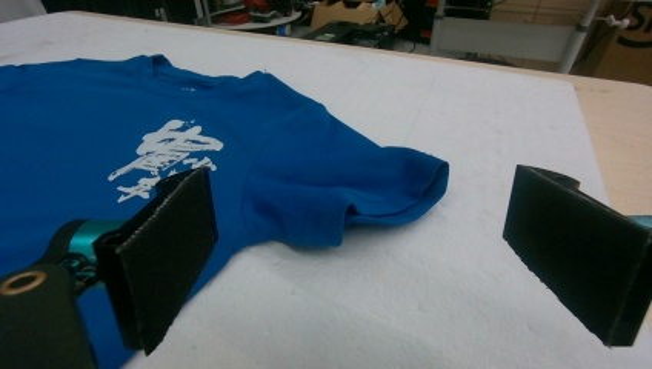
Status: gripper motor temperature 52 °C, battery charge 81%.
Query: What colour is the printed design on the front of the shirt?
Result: The printed design is white.
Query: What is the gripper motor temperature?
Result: 52 °C
Query: Which sits in front relative to the camera, the spot near 479,116 or the point at 355,249?
Result: The point at 355,249
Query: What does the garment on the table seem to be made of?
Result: It seems to be made of soft woven or knitted fabric, such as cotton.
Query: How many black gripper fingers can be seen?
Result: Two black gripper fingers can be seen.
